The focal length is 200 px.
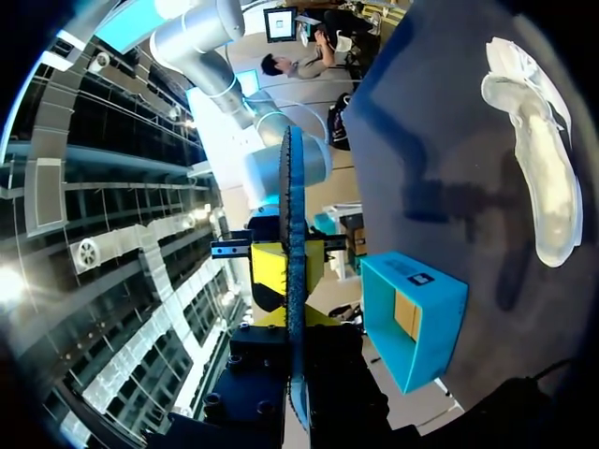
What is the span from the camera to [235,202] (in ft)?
7.53

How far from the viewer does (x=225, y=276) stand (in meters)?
6.29

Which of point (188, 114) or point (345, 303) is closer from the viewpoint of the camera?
point (345, 303)

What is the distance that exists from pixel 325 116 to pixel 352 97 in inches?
56.22

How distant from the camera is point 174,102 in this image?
3945 millimetres

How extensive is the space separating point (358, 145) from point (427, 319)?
0.74 m

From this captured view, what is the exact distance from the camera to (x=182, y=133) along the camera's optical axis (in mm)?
4683

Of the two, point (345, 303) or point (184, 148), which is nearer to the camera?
point (345, 303)

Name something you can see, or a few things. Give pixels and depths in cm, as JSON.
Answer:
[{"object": "insole", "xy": [294, 234], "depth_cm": 7.8}]

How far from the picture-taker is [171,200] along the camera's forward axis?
4.61 meters

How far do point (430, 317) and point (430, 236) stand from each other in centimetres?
22.5

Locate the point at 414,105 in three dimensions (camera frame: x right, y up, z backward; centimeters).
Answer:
(28.9, 30.8, -35.6)

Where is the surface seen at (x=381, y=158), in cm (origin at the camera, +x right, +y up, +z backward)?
(29.5, 24.9, -62.2)

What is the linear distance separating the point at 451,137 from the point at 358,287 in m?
2.52

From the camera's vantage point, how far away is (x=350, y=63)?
153.7 cm

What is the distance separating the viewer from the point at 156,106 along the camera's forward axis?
3391mm

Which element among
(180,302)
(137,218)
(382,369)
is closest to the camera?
(382,369)

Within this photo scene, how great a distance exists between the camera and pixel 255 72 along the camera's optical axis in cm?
126.2
